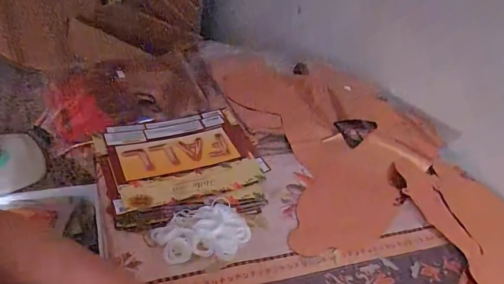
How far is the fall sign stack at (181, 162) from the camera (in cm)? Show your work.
Edges: (106, 193), (269, 167)
Physical size: about 24.4 cm
Size in pixels = sqrt((269 - 106)^2 + (193 - 167)^2) = 165 px
Focal length: about 340 px
Depth = focal length * physical size / size in pixels = 340 * 24.4 / 165 = 50.3 cm
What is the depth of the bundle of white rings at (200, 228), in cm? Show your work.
Edges: (151, 244), (243, 217)
Physical size: about 12.1 cm
Size in pixels = sqrt((243 - 151)^2 + (244 - 217)^2) = 96 px
Depth = focal length * physical size / size in pixels = 340 * 12.1 / 96 = 42.9 cm
